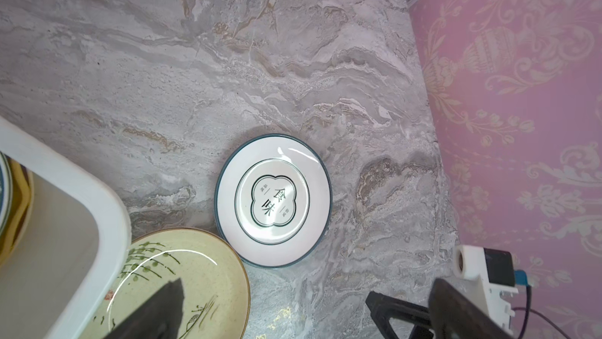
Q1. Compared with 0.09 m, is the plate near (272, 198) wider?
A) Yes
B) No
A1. A

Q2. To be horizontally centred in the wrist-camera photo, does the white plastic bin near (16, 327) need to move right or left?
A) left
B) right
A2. B

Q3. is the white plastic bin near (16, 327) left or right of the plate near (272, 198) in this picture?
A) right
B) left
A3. B

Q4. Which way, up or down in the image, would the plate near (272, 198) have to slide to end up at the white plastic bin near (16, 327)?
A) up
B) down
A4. B

